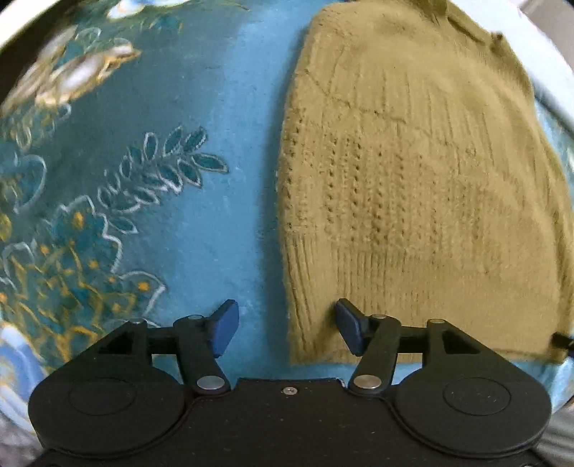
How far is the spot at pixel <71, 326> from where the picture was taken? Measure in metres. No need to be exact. ~0.13 m
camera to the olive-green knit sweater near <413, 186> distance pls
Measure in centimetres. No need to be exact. ~19 cm
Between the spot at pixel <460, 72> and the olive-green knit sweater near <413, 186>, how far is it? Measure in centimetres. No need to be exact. ~23 cm
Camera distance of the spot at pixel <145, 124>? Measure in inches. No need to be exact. ~7 in
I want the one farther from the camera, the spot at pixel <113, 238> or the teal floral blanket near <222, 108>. the teal floral blanket near <222, 108>
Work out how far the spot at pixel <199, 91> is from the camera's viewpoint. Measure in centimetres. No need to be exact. ~19 cm
